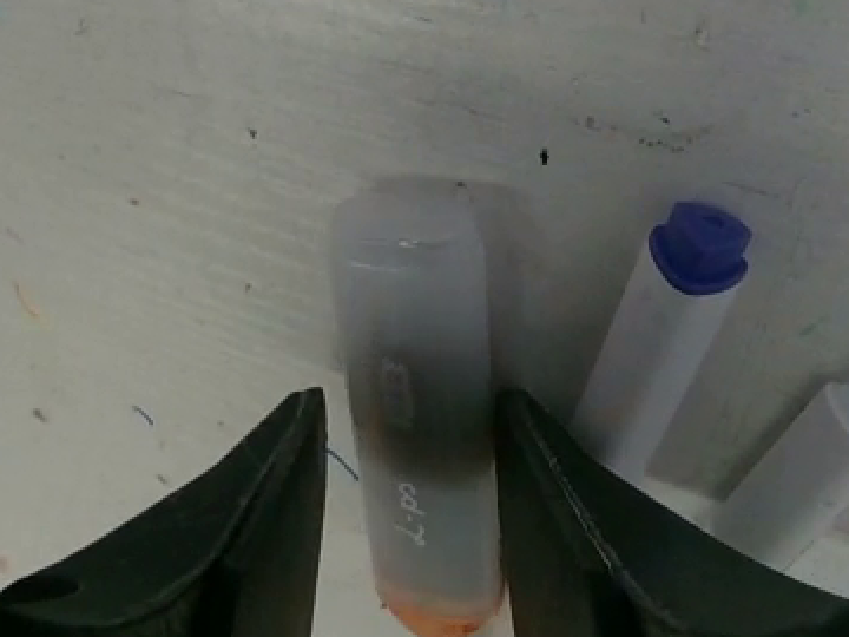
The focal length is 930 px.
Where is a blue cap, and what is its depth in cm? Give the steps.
Position in the image: (699, 244)
Endpoints: (649, 241), (742, 255)
Apparent size = √((742 − 649)² + (255 − 241)²) = 94 px
Real size ≈ 1.2 cm
Depth = focal length × real size / apparent size = 930 × 1.2 / 94 = 11.9 cm
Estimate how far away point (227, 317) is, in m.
0.17
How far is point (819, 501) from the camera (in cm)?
12.5
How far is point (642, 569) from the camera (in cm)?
7.8
